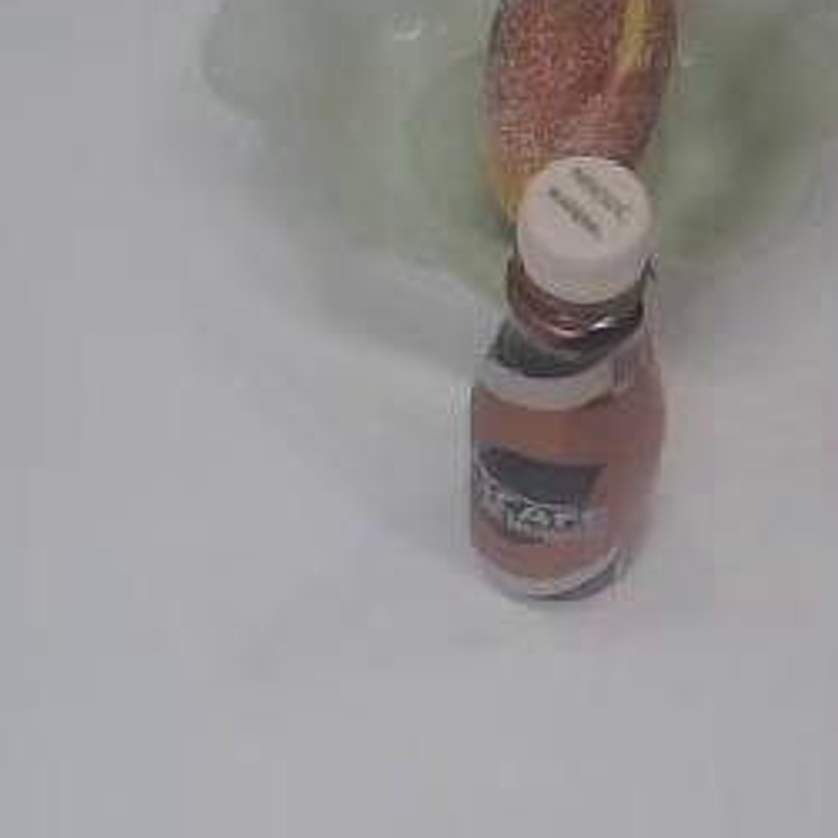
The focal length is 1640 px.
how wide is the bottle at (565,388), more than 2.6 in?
Nope
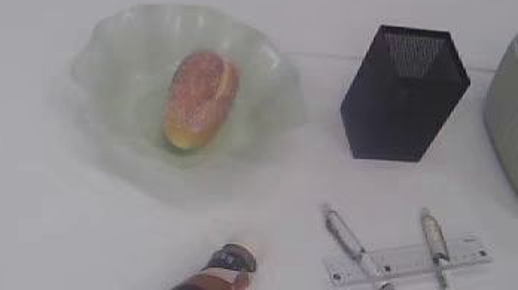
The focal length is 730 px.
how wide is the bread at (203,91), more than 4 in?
Nope
